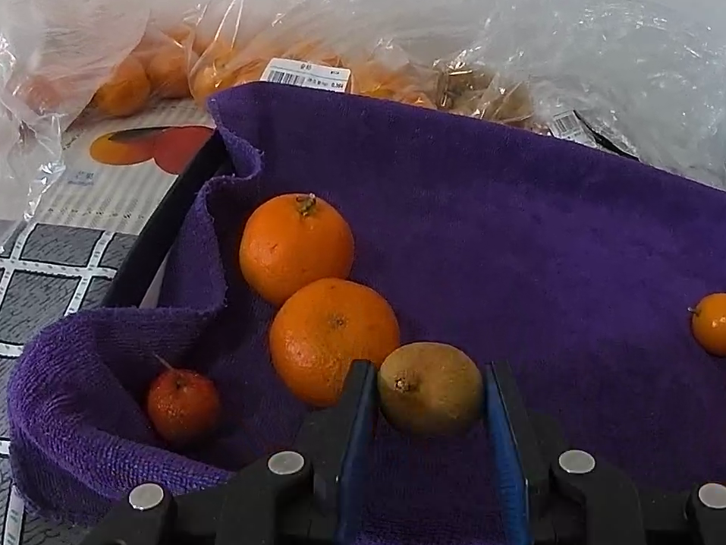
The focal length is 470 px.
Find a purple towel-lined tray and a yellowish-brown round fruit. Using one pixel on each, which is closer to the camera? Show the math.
Purple towel-lined tray: pixel (560, 260), depth: about 22.6 cm
Yellowish-brown round fruit: pixel (429, 387), depth: about 10.7 cm
Compare the depths: 10.7 < 22.6
Answer: yellowish-brown round fruit
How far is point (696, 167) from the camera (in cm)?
36.0
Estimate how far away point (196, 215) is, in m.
0.15
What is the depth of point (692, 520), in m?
0.06
